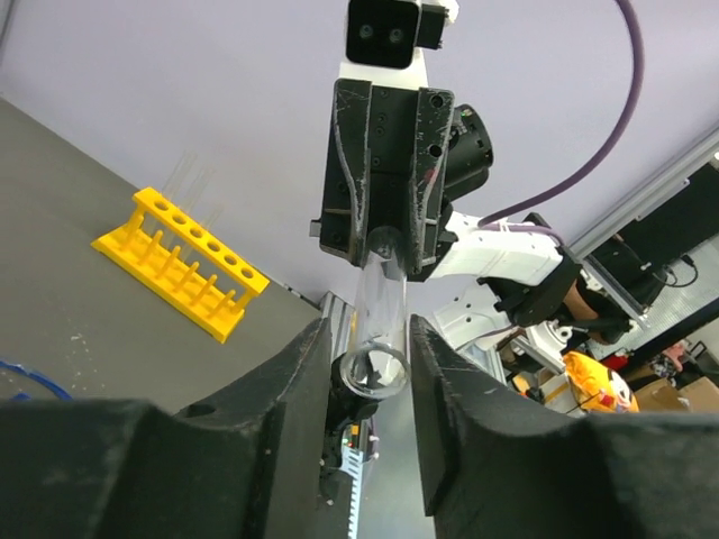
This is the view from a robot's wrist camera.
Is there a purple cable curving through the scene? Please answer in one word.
Yes

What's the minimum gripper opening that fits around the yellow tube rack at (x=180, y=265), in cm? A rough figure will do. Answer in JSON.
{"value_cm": 12}

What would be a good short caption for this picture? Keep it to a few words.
Robot grippers with a clear tube

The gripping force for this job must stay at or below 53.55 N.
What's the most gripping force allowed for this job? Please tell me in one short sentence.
The gripping force may be at most 53.55 N.

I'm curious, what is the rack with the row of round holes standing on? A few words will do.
On a grey tabletop

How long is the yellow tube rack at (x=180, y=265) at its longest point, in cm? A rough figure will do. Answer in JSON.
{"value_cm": 22}

